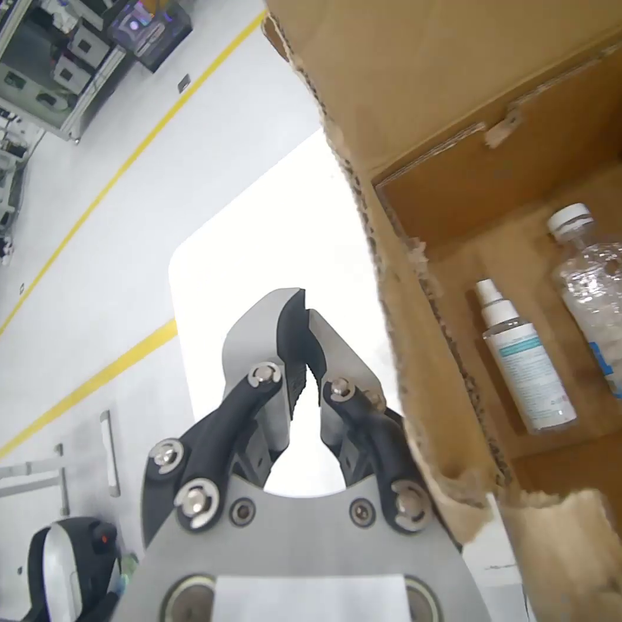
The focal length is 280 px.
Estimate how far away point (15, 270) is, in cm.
316.6
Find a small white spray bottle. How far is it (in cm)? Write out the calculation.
Location: (524, 366)
Endpoints: (484, 280), (555, 429)
Apparent size = √((555 - 484)² + (429 - 280)²) = 165 px
Real size ≈ 14.0 cm
Depth = focal length · real size / apparent size = 280 · 14.0 / 165 = 23.8 cm
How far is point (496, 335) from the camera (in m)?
0.25
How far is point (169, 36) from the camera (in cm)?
202.7
